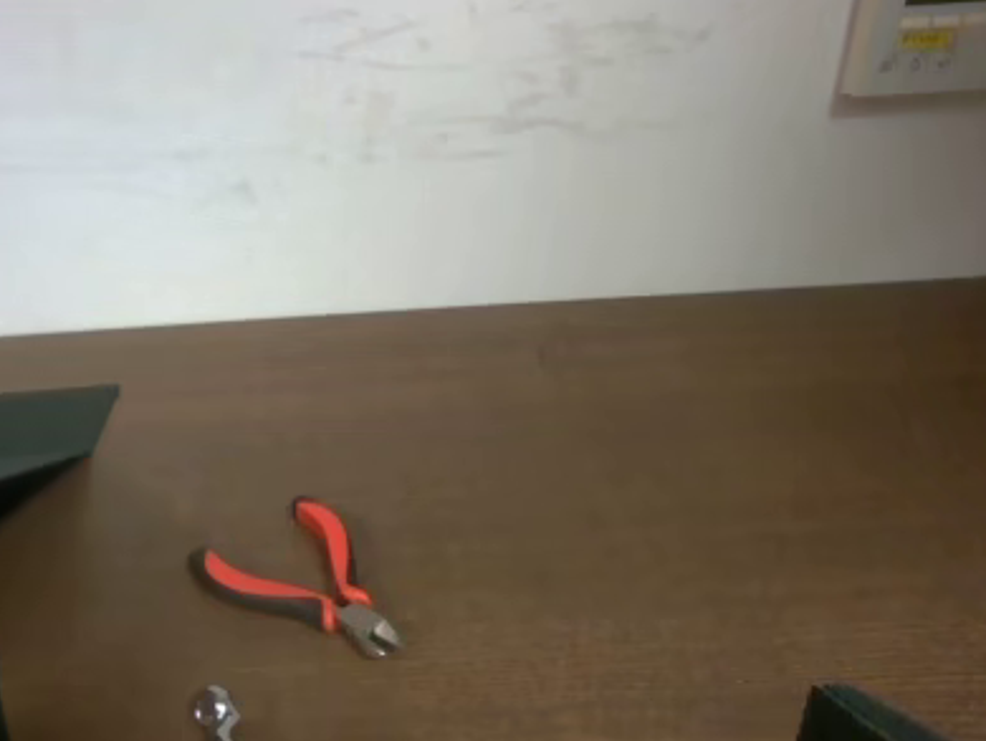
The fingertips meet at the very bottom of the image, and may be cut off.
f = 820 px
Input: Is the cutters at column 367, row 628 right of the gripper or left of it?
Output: left
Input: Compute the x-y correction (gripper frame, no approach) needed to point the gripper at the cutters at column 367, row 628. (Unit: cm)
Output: left 1 centimetre and down 14 centimetres
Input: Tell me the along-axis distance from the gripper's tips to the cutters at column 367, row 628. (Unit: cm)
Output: approximately 20 centimetres
